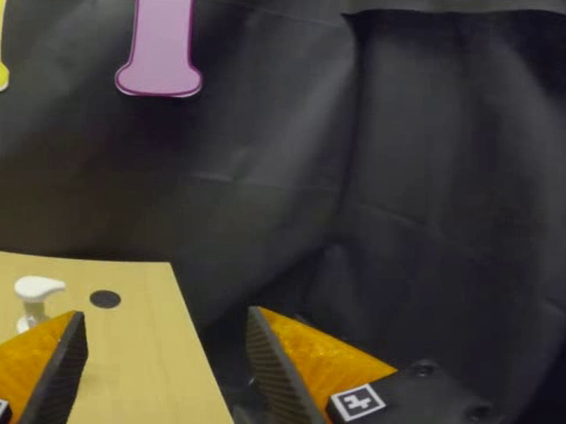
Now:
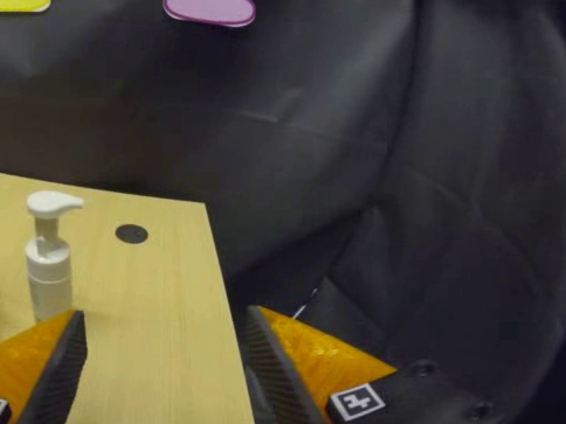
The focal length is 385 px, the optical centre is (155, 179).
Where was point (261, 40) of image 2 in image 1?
[210, 104]
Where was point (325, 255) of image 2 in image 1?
[293, 297]
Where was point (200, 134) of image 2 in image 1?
[160, 199]
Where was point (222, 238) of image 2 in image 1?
[190, 293]
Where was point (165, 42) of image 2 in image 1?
[119, 117]
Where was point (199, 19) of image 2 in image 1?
[150, 93]
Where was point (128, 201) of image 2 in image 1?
[98, 268]
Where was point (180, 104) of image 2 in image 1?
[139, 172]
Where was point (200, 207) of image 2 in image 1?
[166, 266]
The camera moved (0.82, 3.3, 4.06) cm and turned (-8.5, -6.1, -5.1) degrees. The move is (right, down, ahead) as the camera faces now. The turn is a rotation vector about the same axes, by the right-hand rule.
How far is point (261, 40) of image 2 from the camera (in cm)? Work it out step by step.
In image 1: (210, 104)
Lens distortion: too large to triangulate
Depth by eye ≈ 65.1 cm
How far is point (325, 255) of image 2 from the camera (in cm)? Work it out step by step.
In image 1: (293, 297)
Lens distortion: too large to triangulate
Depth by eye ≈ 86.9 cm
